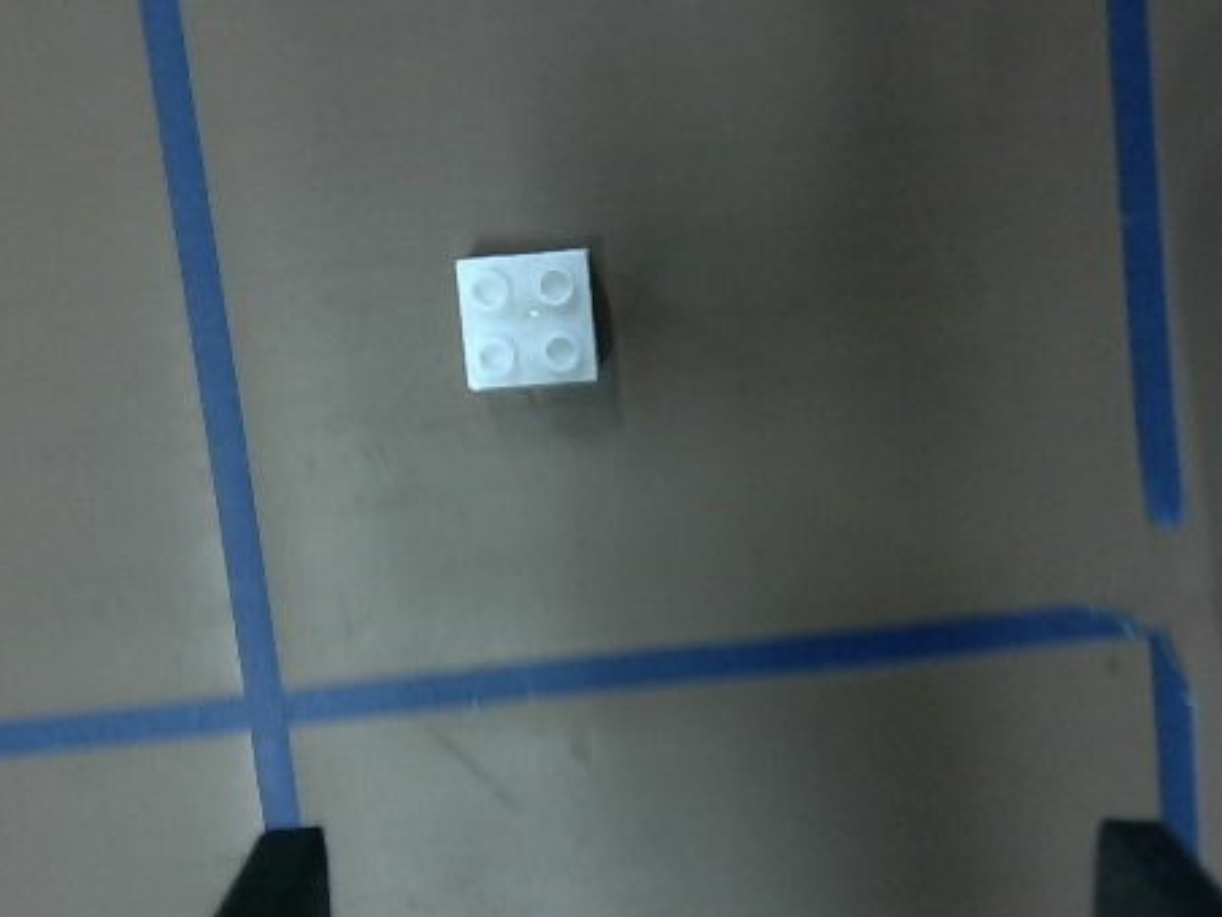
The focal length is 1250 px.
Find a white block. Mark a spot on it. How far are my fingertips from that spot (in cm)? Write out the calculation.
Where the fingertips would meet: pixel (717, 835), depth ≈ 16.0 cm
White block: pixel (525, 312), depth ≈ 29.7 cm
Forward = object depth − fingertip depth = 29.7 − 16.0 = 13.7 cm
Right of the fingertips ≈ -3.6 cm
Down from the fingertips ≈ -7.4 cm
Straight-line distance = √(forward² + right² + down²) = √(13.7² + (-3.6)² + (-7.4)²) = 16.0 cm
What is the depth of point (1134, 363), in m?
0.301
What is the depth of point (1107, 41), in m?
0.292
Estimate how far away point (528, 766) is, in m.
0.313
